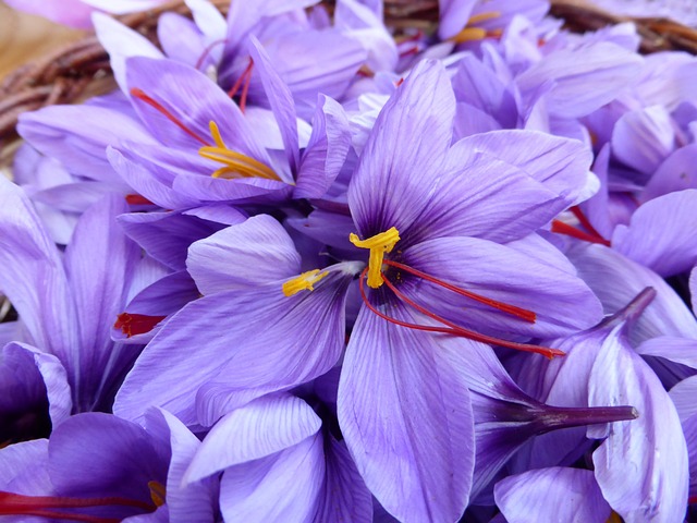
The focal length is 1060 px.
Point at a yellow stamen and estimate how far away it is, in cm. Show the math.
Location: (233, 160)
Edge pixels: (207, 145), (279, 181)
Apparent size = sqrt((279 - 207)^2 + (181 - 145)^2) = 80 px
Real size: about 1.3 cm
Depth = focal length * real size / apparent size = 1060 * 1.3 / 80 = 17.2 cm
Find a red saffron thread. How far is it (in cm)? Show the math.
Location: (450, 325)
Edge pixels: (361, 294), (561, 355)
Apparent size = sqrt((561 - 361)^2 + (355 - 294)^2) = 209 px
Real size: about 2.9 cm
Depth = focal length * real size / apparent size = 1060 * 2.9 / 209 = 14.7 cm
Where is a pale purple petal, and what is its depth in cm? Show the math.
Location: (642, 440)
Edge pixels: (615, 329), (657, 519)
Apparent size = sqrt((657 - 615)^2 + (519 - 329)^2) = 195 px
Real size: about 2.7 cm
Depth = focal length * real size / apparent size = 1060 * 2.7 / 195 = 14.7 cm
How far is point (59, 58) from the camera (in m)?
0.225
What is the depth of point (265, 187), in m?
0.155
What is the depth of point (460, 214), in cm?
15.0
